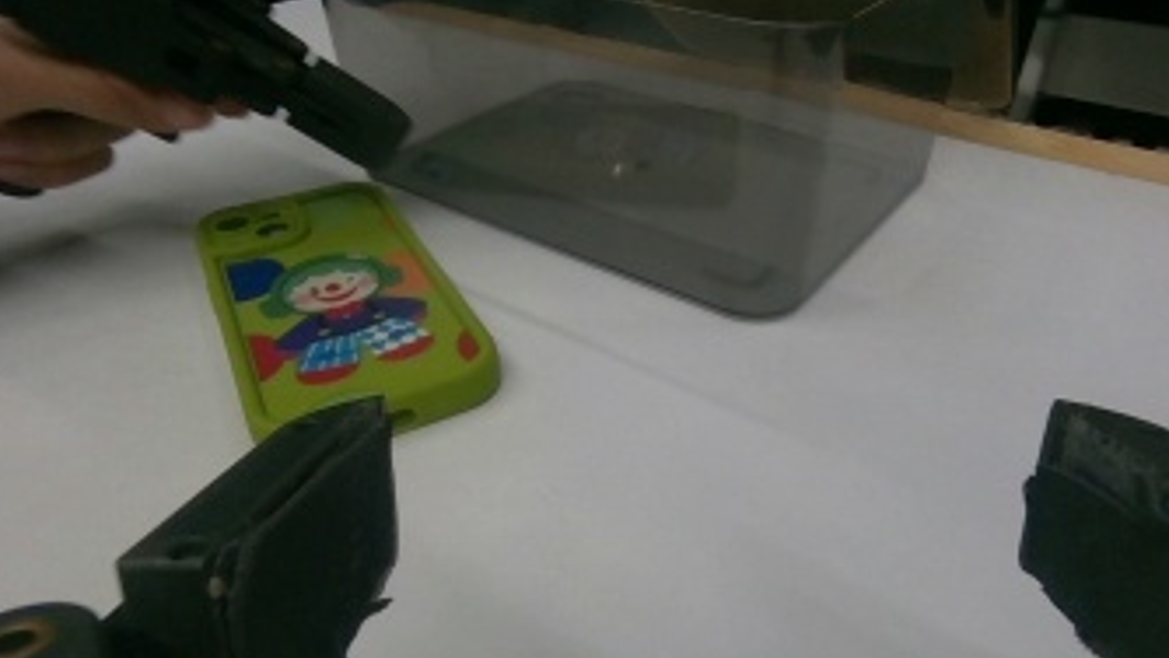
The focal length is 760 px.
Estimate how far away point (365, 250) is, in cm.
28.8
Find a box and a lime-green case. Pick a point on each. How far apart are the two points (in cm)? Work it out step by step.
Box: pixel (642, 131), depth: about 24.8 cm
Lime-green case: pixel (348, 320), depth: about 25.4 cm
Difference in the image plane: about 11.6 cm
Depth difference = 25.4 - 24.8 = 0.6 cm
Straight-line distance = sqrt(difference in the image plane^2 + depth difference^2) = sqrt(11.6^2 + 0.6^2) = 11.6 cm
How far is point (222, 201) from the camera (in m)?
0.345
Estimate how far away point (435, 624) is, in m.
0.180
